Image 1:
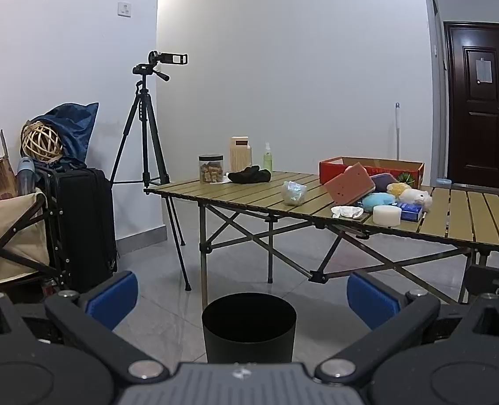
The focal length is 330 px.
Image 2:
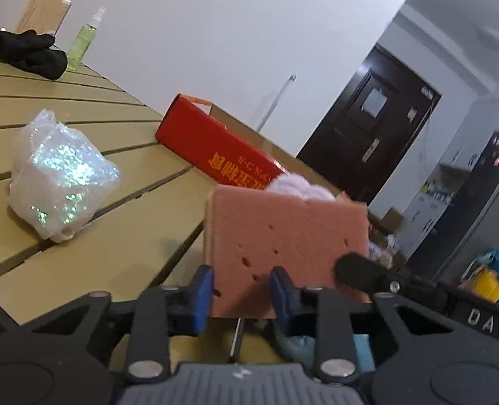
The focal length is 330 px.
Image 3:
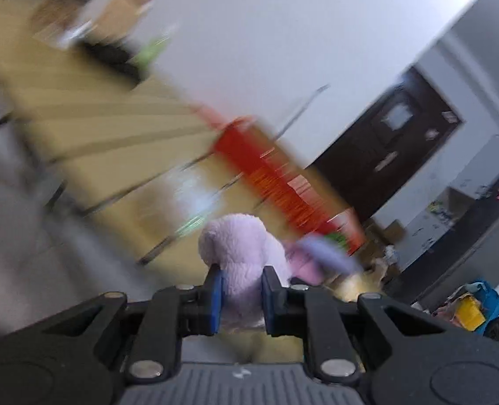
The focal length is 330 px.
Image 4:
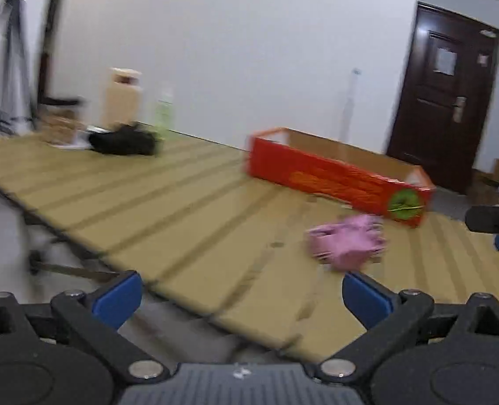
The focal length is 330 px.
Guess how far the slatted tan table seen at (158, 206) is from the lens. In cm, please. 40 centimeters
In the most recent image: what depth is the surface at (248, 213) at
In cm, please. 43 centimeters
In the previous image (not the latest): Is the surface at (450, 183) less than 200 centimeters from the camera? No
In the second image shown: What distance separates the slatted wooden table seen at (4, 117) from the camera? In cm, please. 22 centimeters
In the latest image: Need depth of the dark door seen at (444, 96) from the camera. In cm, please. 317 centimeters
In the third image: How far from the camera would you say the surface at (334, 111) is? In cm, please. 169 centimeters
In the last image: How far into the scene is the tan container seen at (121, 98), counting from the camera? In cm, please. 69 centimeters
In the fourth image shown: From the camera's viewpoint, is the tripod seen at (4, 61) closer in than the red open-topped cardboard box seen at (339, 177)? No
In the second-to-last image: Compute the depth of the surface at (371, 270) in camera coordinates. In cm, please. 296 centimeters
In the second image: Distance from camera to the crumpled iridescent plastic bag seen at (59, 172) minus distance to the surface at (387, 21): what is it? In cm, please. -130 centimeters
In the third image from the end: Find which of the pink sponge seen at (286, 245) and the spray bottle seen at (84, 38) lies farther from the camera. The spray bottle
